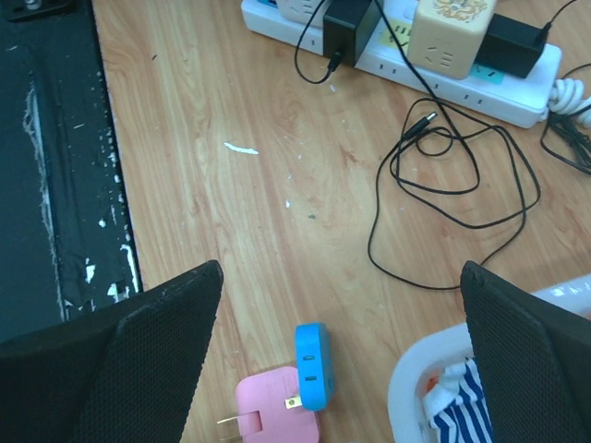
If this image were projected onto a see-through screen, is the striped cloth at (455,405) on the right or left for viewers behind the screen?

left

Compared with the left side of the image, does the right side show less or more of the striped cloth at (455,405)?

more

